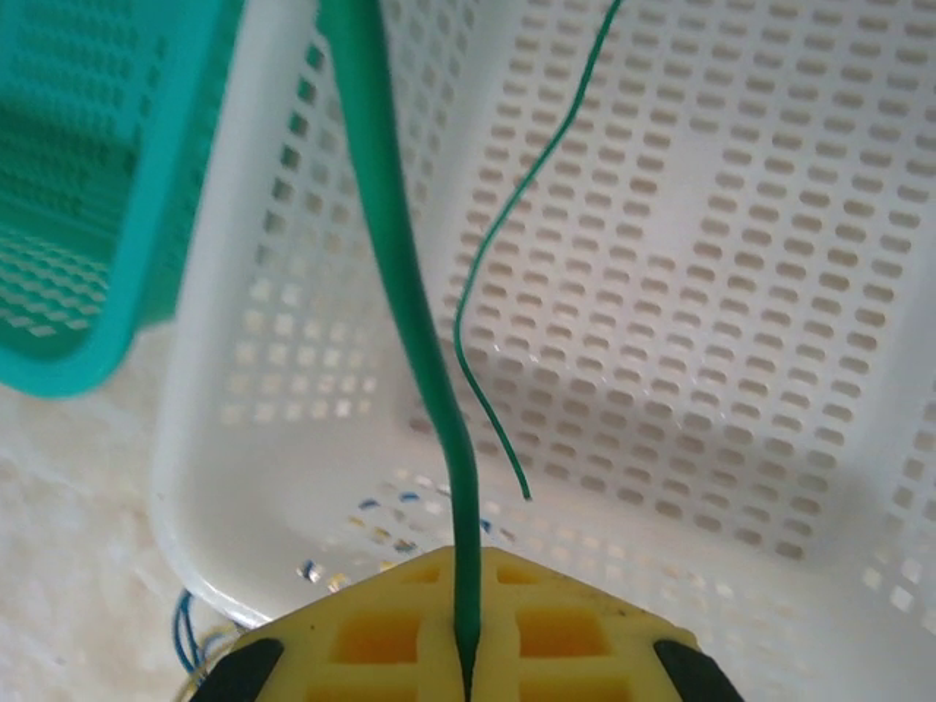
Camera frame vertical offset sign from the gripper axis for the teal basket at (111, 84) - Up.
the white basket at (699, 329) horizontal offset from tool tip - Right: 3.6 inches.
the teal basket at (111, 84) axial distance ahead of gripper - 10.3 inches.
side offset from the gripper to the teal basket at (111, 84) - Left: 7.3 inches.
sensor-to-white basket at (699, 329) distance - 9.0 inches.
